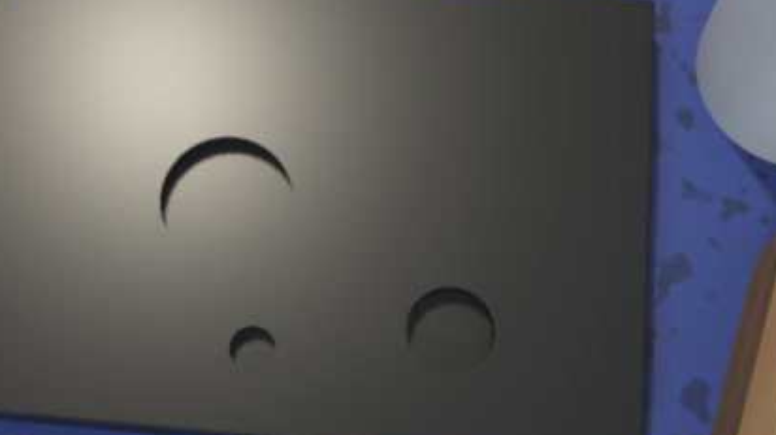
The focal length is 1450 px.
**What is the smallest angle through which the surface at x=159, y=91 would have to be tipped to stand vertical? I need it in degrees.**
90 degrees.

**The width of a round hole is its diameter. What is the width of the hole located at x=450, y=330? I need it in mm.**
18 mm.

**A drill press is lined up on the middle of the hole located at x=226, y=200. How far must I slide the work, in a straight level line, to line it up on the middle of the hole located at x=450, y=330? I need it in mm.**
54 mm.

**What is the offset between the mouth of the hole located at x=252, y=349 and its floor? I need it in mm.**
5 mm.

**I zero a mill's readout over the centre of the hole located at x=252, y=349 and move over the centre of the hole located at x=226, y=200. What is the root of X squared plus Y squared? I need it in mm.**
32 mm.

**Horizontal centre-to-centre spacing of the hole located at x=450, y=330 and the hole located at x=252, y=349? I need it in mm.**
41 mm.

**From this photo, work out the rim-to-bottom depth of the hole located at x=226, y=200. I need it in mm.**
6 mm.

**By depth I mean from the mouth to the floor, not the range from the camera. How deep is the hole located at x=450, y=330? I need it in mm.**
6 mm.

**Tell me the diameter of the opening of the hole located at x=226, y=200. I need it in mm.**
28 mm.

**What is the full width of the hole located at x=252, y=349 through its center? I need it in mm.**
10 mm.

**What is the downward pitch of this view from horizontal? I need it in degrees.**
75 degrees.

